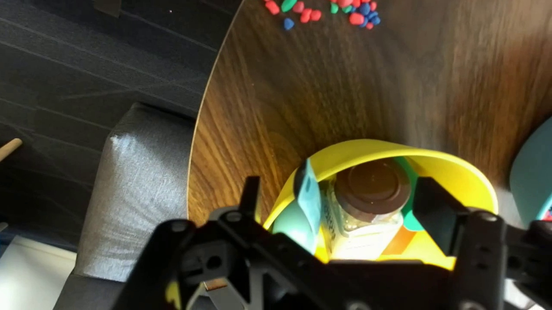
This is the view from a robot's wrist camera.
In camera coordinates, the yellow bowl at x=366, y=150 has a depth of 192 millimeters.
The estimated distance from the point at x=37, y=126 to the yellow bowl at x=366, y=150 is 1366 millimeters.
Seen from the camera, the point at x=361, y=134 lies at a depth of 247 millimeters.
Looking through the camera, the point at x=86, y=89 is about 1111 millimeters away.
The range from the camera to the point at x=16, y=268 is 1431 millimeters.
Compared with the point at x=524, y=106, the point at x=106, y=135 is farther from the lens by 970 millimeters.
